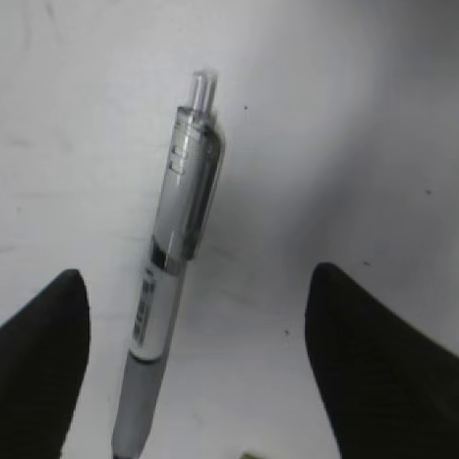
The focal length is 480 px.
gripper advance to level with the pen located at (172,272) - 3.6 centimeters
